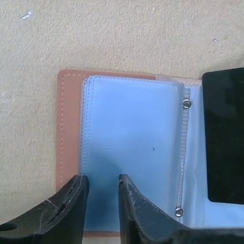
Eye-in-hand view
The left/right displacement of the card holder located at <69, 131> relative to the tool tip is 2.0 cm to the left.
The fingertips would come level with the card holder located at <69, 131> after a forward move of 2.3 cm.
